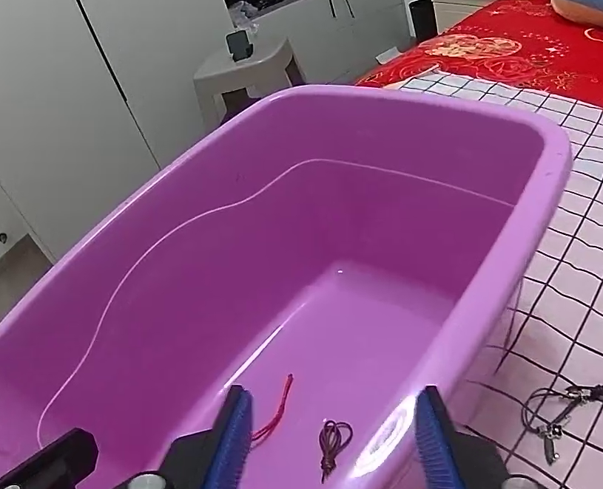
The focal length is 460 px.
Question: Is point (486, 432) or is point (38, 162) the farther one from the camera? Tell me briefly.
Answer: Looks like point (38, 162).

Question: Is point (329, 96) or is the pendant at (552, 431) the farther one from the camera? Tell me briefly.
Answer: Looks like point (329, 96).

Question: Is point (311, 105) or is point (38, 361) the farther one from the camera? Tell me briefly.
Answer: Looks like point (311, 105).

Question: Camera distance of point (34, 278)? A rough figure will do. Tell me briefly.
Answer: Roughly 1.66 metres.

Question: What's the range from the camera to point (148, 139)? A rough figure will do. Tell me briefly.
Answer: The depth is 1.55 metres.

